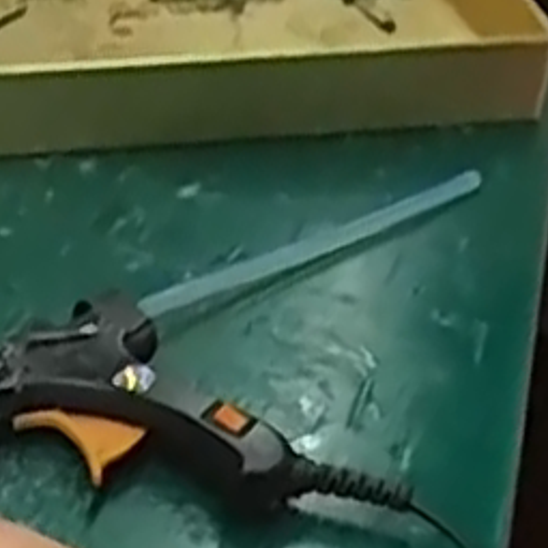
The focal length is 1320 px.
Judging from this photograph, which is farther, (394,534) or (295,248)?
(295,248)

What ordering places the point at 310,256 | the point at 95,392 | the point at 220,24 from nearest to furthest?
the point at 95,392, the point at 310,256, the point at 220,24

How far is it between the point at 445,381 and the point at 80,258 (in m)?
0.143

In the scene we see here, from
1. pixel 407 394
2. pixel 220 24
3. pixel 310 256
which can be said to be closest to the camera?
pixel 407 394

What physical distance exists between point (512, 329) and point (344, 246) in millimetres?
76

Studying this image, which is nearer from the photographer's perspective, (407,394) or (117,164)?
(407,394)

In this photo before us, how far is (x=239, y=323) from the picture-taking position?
484mm

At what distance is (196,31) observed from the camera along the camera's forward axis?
655mm

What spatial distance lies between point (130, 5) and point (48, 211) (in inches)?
6.82

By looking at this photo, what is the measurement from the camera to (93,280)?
485 mm

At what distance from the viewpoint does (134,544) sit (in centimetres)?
39.5

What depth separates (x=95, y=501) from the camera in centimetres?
40.2

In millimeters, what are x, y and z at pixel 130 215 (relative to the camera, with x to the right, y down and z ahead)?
(-57, -23, 527)

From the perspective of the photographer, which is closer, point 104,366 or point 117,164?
point 104,366

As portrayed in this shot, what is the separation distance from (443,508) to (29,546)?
17.2 cm

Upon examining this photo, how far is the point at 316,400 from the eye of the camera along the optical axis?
1.491 feet

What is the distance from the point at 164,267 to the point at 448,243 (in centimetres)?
11.5

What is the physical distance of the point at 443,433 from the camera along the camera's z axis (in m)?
0.450

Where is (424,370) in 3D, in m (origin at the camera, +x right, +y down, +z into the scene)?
(0.053, 0.034, 0.471)

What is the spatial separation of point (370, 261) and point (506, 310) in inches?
2.24

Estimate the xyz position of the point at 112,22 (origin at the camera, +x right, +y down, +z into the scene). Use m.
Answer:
(-0.078, -0.121, 0.648)

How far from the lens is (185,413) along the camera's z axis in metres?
0.407

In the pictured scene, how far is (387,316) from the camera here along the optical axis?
490mm
